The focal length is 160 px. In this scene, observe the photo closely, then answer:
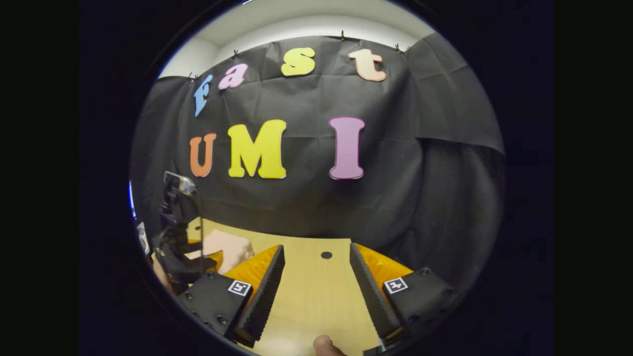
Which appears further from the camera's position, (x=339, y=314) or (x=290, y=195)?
(x=290, y=195)

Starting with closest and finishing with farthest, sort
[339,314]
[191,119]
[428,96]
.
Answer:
[339,314] < [428,96] < [191,119]

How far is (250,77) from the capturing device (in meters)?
0.662

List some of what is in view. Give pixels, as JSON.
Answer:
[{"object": "suitcase", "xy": [229, 246]}]

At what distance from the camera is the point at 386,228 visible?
0.849m

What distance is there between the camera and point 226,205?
2.903 ft

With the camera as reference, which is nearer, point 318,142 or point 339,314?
point 339,314

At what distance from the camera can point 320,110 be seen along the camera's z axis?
2.281ft

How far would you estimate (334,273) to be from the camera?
631 mm

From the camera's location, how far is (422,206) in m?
0.789

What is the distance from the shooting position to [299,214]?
857mm

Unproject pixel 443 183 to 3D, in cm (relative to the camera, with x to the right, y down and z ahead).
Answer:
(66.7, -5.6, 64.4)

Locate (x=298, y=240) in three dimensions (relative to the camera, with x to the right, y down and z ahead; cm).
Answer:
(-8.3, 29.9, 87.0)

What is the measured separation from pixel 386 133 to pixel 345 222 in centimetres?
57.7

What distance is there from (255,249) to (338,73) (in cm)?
114.3

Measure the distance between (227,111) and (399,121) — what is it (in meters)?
0.972

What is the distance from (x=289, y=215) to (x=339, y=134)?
1.777 feet

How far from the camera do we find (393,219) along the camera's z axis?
834 mm
